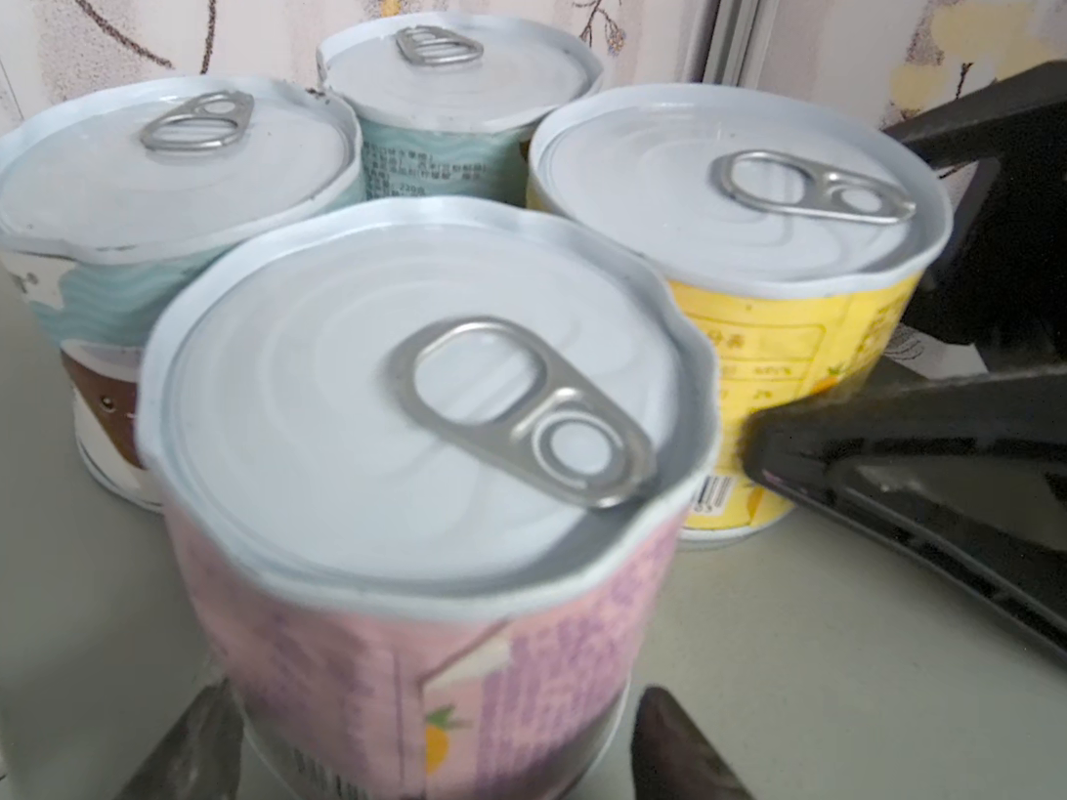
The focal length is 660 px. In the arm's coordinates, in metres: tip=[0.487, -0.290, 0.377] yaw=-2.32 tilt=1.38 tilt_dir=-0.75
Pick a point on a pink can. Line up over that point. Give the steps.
Pink can: pixel (426, 427)
Going straight down, the gripper lands at: (432, 714)
Offset right in the picture ≈ 0.000 m
Offset up in the picture ≈ 0.013 m
Picture right, in the arm's axes = (cos(yaw), sin(yaw)) = (cos(-2.32), sin(-2.32)) = (-0.681, -0.732)
Picture up, in the arm's axes = (-sin(yaw), cos(yaw)) = (0.732, -0.681)
Move = offset right × picture right + offset up × picture up = 0.000 × (-0.681, -0.732) + 0.013 × (0.732, -0.681) = (0.010, -0.009) m
Target = tip + move = (0.487, -0.290) + (0.010, -0.009) = (0.497, -0.299) m
Length of the move = √(0.010² + (-0.009)²) = 0.013 m
Lined up to begin with (within 0.02 m)? 0.013 < 0.02, so yes
